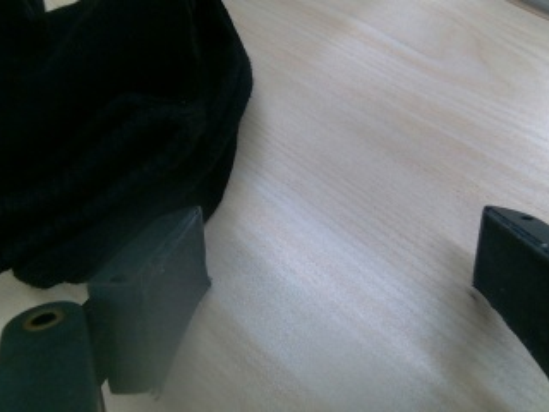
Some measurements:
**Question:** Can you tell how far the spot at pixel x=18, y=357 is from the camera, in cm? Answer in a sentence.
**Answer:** The distance from the camera to the spot at pixel x=18, y=357 comes out to 5.0 centimeters.

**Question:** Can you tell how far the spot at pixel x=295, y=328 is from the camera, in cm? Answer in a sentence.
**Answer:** The distance from the camera to the spot at pixel x=295, y=328 comes out to 9.9 centimeters.

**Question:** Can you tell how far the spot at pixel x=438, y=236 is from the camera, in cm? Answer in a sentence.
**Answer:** The distance from the camera to the spot at pixel x=438, y=236 comes out to 10.8 centimeters.

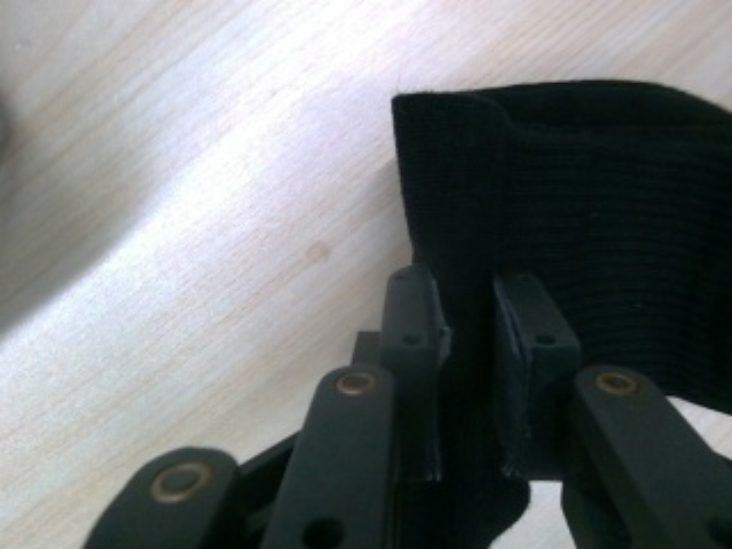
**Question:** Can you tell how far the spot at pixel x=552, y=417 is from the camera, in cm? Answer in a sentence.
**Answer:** The distance from the camera to the spot at pixel x=552, y=417 comes out to 7.5 centimeters.

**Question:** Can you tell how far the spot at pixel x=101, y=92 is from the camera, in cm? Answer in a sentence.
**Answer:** The distance from the camera to the spot at pixel x=101, y=92 comes out to 12.7 centimeters.

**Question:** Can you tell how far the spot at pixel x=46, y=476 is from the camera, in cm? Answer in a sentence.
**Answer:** The distance from the camera to the spot at pixel x=46, y=476 comes out to 13.4 centimeters.

